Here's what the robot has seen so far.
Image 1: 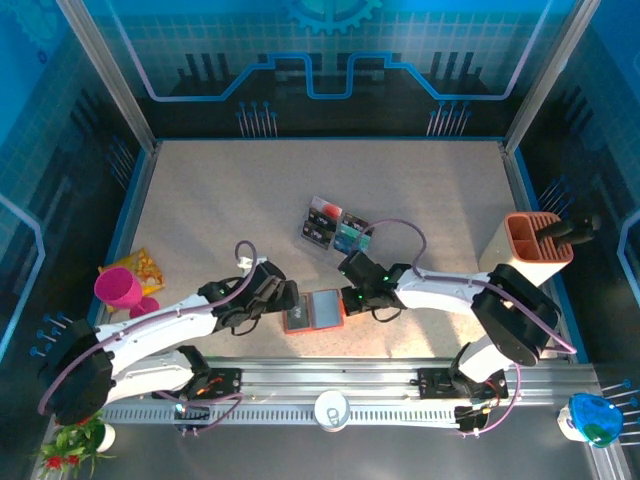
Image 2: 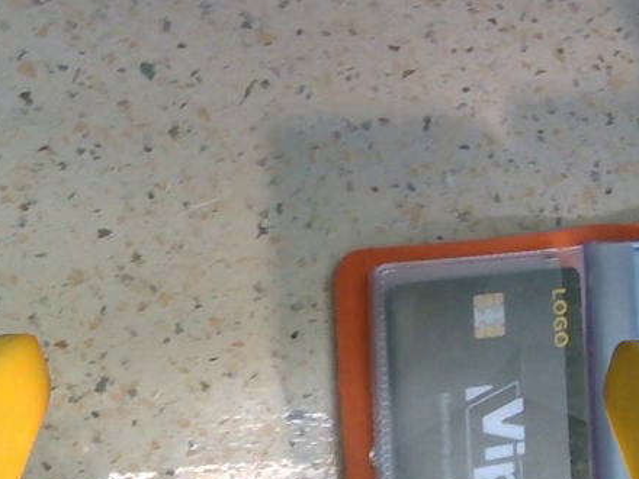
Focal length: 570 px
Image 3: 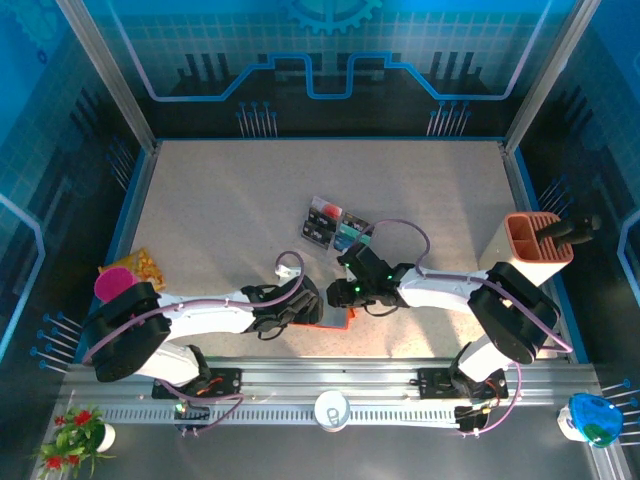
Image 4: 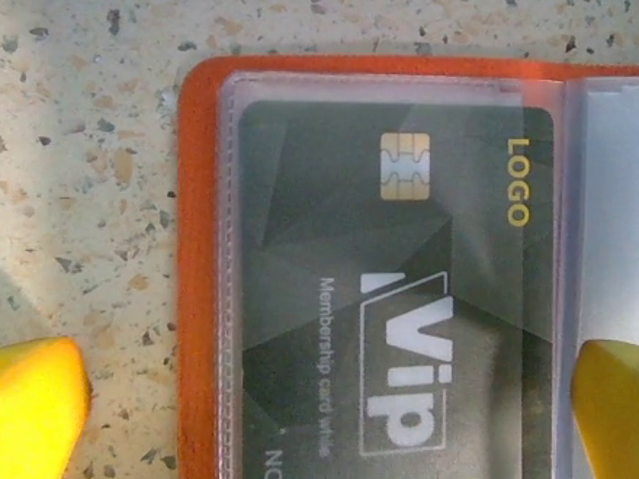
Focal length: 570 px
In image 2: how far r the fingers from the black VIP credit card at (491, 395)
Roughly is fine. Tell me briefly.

My estimate: 3 inches.

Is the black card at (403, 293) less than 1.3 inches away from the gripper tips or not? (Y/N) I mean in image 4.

Y

